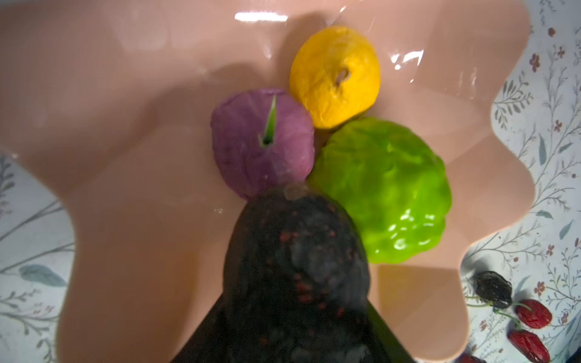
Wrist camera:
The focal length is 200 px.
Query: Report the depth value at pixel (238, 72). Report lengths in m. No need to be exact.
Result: 0.12
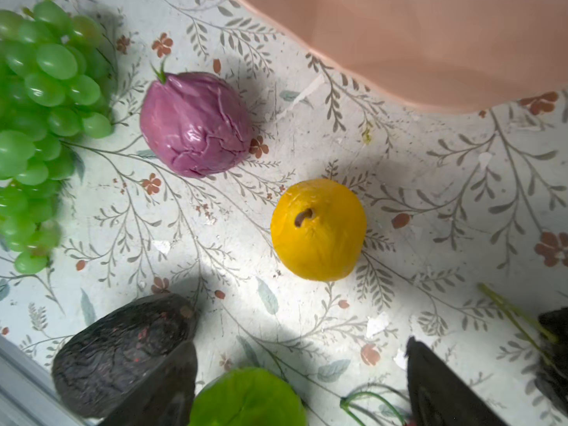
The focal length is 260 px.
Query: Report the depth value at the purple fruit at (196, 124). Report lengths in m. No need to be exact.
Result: 0.14
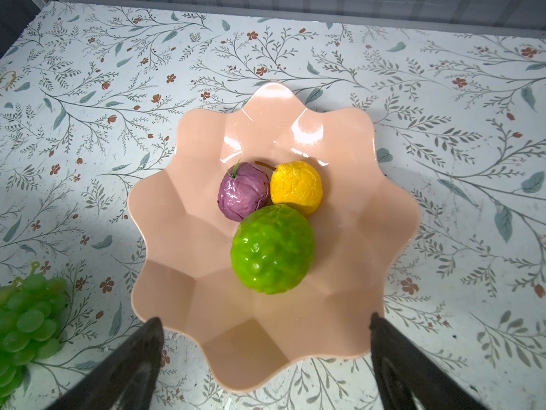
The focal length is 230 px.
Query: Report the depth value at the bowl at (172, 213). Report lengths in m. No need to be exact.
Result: 0.24
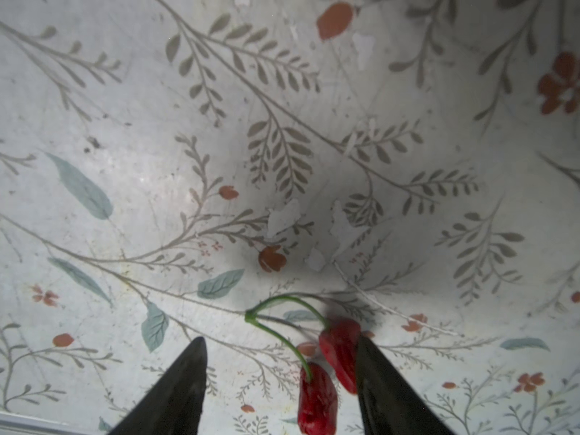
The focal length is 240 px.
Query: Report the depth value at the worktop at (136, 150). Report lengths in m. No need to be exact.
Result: 0.08
